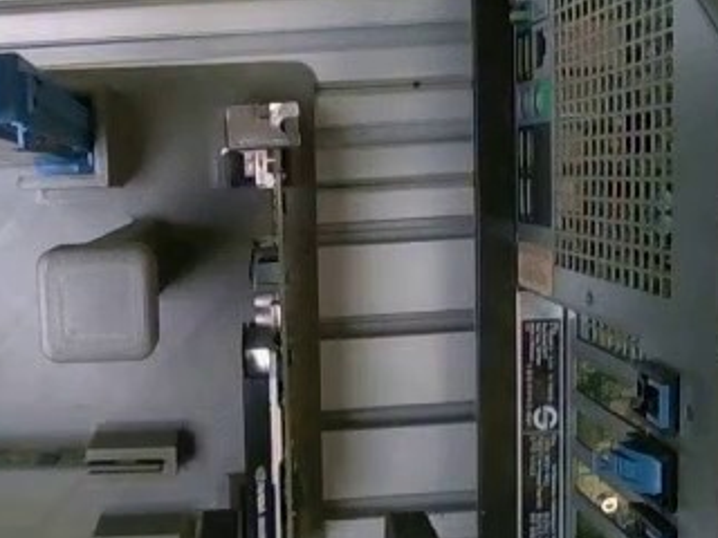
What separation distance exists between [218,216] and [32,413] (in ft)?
0.371

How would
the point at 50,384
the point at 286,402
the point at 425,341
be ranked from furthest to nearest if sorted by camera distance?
the point at 425,341
the point at 50,384
the point at 286,402

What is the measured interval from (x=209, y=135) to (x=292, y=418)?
4.75 inches

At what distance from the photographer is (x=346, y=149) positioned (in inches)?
14.44

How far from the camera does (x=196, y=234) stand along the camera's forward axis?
0.356 metres

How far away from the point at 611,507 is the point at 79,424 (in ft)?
0.684

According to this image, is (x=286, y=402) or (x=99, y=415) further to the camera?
(x=99, y=415)

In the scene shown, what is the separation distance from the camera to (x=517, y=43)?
13.70 inches

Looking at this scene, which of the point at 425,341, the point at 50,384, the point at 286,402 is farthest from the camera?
the point at 425,341

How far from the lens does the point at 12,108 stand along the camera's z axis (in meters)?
0.197

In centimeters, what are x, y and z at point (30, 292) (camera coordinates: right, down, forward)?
(-13.5, 1.0, 34.9)

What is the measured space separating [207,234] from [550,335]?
144 millimetres

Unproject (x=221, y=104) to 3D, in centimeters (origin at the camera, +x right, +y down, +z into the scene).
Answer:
(-5.6, -6.6, 35.2)

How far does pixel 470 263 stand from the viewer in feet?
1.240

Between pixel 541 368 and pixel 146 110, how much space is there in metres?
0.190

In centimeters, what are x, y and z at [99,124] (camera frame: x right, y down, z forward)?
(-9.3, -5.2, 30.8)

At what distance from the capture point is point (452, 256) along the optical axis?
1.236ft

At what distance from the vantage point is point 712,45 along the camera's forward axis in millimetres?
209

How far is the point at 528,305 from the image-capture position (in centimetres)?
36.4

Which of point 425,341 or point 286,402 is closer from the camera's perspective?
point 286,402

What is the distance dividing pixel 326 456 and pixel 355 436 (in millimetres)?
15

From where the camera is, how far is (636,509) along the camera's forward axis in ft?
0.843
